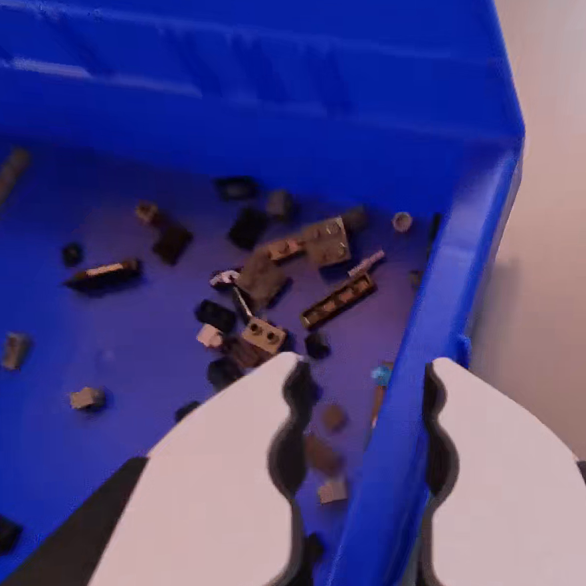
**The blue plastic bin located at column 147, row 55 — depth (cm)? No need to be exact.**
20cm.

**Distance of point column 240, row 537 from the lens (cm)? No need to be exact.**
7cm.

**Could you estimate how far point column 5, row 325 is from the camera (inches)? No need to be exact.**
11in.

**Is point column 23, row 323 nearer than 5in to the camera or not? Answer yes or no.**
No.

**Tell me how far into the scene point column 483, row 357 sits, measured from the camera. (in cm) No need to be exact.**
19cm.

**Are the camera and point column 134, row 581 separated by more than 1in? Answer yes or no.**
Yes.

